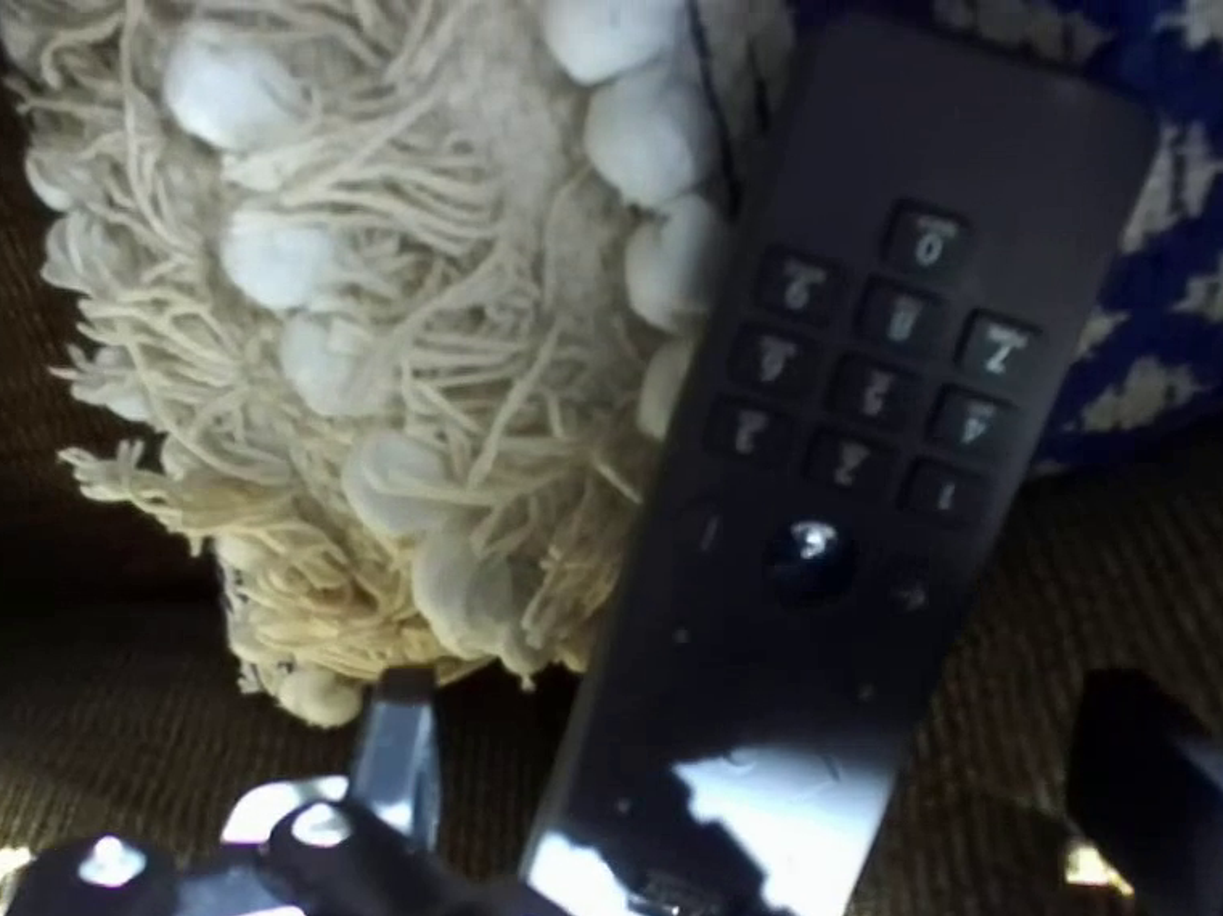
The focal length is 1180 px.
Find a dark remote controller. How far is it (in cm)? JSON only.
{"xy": [957, 163], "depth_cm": 13.6}
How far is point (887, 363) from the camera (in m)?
0.14
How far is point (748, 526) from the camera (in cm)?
14.9
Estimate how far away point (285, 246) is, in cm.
16.7
